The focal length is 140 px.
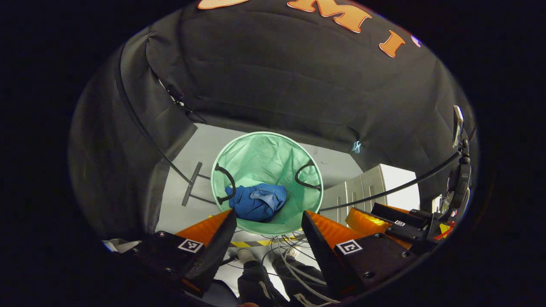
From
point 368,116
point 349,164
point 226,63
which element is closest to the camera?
point 226,63

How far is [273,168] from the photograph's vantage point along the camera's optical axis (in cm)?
71.5

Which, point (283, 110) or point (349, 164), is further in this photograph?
point (349, 164)

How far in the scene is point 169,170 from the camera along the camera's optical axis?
70.6 centimetres

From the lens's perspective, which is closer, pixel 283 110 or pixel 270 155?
pixel 270 155

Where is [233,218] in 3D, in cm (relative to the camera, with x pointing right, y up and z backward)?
(-4.5, -8.5, -13.7)

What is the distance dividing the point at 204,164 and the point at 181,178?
19.4cm

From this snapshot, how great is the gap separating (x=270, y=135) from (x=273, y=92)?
40.4cm

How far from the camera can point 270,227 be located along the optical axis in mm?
365

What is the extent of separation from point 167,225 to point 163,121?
0.718 metres

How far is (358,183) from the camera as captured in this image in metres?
0.559

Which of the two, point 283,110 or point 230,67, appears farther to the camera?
point 283,110

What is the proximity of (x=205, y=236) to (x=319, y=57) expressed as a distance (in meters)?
0.789

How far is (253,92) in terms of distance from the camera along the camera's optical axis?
0.744 metres

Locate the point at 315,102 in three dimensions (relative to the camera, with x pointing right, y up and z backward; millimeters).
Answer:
(275, 372, -794)

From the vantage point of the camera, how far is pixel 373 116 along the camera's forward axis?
2.669 feet

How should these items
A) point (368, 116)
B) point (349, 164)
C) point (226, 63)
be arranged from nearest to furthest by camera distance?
point (226, 63), point (368, 116), point (349, 164)

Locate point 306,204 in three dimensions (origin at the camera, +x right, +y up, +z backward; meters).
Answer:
(0.122, -0.210, -0.456)

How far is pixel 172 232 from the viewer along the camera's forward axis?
48.0 centimetres

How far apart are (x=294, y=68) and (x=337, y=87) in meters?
0.293

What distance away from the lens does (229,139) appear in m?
1.011

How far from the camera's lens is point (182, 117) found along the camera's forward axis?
80.3 cm
